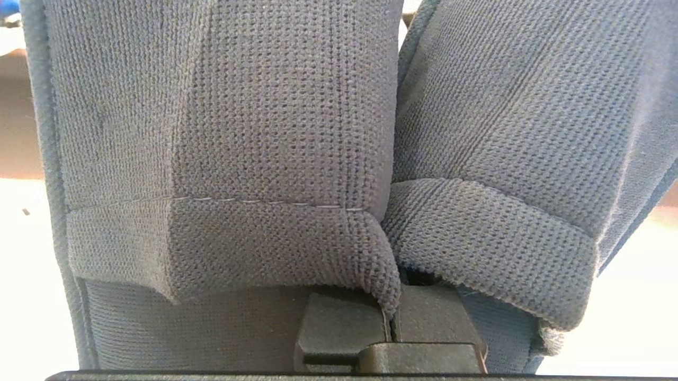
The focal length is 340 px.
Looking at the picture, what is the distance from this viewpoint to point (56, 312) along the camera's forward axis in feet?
2.422

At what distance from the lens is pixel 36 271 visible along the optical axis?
80.3 cm

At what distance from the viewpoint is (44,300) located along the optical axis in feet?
2.470

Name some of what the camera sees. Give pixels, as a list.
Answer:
- slippers (254, 159)

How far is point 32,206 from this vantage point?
36.92 inches

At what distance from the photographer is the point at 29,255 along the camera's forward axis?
82.9cm

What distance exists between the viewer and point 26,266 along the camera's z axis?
80.7 centimetres

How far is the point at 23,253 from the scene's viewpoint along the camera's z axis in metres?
0.832

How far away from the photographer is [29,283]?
780 millimetres
